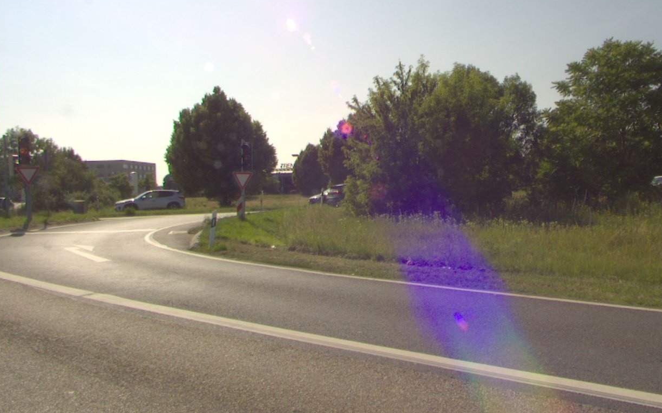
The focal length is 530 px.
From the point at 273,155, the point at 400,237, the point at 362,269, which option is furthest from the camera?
the point at 273,155

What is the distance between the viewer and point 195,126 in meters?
48.8

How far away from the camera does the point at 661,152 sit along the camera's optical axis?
26.8m

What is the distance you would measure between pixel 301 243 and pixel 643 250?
828 cm

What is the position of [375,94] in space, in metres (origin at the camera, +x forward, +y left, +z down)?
(22.70, -1.93, -4.68)

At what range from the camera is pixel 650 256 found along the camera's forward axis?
10.5 m

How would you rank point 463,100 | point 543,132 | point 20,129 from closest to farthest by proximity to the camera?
point 463,100
point 543,132
point 20,129

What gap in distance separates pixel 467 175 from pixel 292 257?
15093 millimetres

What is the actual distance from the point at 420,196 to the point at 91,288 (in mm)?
16044

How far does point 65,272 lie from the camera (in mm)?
10781

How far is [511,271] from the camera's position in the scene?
1005 cm

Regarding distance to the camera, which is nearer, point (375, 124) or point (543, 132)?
point (375, 124)

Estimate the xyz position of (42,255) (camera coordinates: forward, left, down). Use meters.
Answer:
(13.55, 6.77, 1.11)

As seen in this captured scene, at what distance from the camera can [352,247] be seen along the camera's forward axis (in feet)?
43.0

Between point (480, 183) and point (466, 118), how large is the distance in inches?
120

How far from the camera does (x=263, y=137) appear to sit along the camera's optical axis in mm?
50497

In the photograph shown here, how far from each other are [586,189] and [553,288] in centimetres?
2058

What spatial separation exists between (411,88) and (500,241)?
14.8 m

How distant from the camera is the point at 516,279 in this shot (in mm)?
9063

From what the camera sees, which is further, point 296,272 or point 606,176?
point 606,176

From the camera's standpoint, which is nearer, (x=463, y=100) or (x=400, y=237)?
(x=400, y=237)

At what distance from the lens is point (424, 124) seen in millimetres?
22284

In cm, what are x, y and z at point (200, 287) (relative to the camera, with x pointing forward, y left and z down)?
(886, 206, 124)
